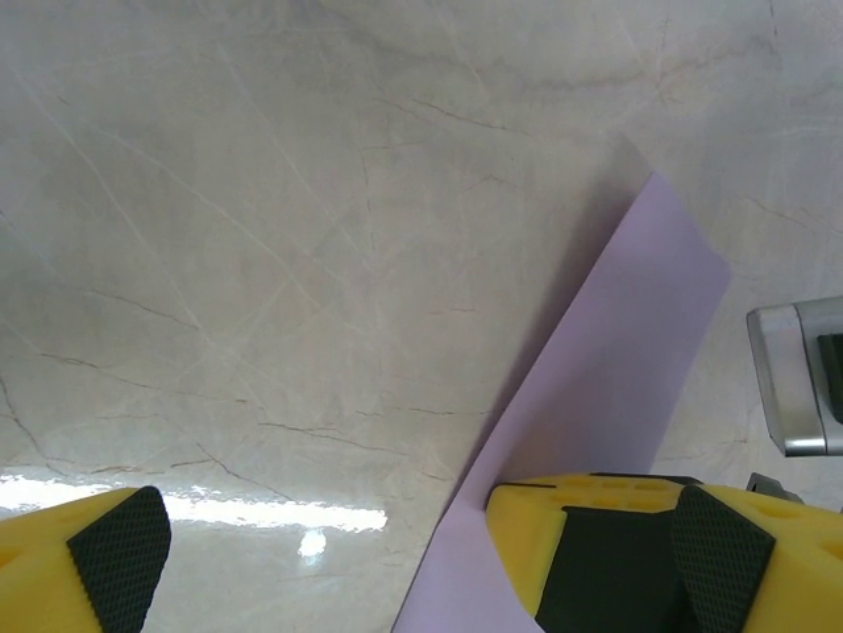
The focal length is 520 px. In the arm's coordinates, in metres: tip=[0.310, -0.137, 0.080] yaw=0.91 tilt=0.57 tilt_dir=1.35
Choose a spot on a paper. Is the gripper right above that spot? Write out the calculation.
Paper: at (593, 405)
Spot straight below the gripper: (304, 400)
Error right in the image ≈ 0.116 m
Error up in the image ≈ -0.025 m
Image right, in the arm's axes = (cos(yaw), sin(yaw)) = (cos(0.91), sin(0.91)) = (0.614, 0.790)
Image up, in the arm's axes = (-sin(yaw), cos(yaw)) = (-0.790, 0.614)
Move = error right × image right + error up × image up = 0.116 × (0.614, 0.790) + (-0.025) × (-0.790, 0.614) = (0.091, 0.076) m
New position = tip + move = (0.310, -0.137) + (0.091, 0.076) = (0.401, -0.061) m
Length of the move = √(0.091² + 0.076²) = 0.119 m
Lined up (within 0.02 m)? 0.119 ≥ 0.02, so no
